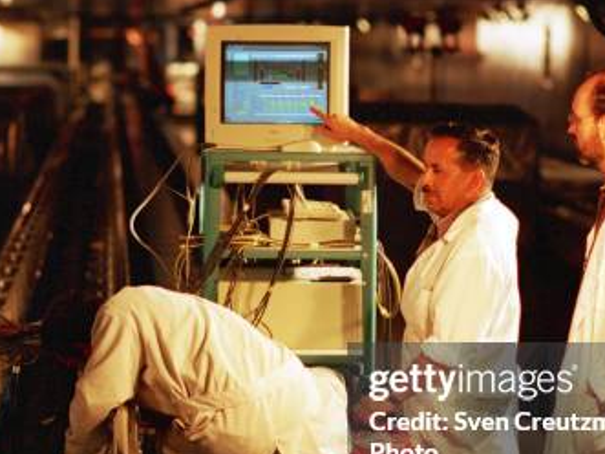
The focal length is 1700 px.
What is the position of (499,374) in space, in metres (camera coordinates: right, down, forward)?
(0.66, 0.49, 5.68)

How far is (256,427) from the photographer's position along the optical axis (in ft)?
18.2

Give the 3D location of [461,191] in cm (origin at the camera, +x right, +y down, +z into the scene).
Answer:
(54, -12, 578)

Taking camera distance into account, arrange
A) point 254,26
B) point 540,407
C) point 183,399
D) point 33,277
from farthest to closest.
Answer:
point 33,277 → point 540,407 → point 254,26 → point 183,399

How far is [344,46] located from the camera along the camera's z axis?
635cm

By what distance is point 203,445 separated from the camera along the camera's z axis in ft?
18.2

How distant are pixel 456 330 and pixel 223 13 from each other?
36844 mm

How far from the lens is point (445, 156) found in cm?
575

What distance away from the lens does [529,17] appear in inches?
1186

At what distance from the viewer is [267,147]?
6345mm

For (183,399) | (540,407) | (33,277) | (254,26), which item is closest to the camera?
(183,399)

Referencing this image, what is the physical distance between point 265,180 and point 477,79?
95.8 feet

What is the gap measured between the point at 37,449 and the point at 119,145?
26.4 metres

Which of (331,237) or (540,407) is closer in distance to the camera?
(331,237)

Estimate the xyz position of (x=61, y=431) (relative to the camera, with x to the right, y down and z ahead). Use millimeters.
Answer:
(-1119, 945, 7819)

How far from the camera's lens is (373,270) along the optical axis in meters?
6.48

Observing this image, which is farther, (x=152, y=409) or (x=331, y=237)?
(x=331, y=237)

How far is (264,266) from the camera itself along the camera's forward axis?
6603 mm

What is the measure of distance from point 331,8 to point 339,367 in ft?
95.0

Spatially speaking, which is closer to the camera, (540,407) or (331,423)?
(331,423)

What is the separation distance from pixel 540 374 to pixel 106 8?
35.1 metres

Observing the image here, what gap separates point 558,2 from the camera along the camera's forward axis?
28.4 meters

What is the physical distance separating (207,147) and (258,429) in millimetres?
1293
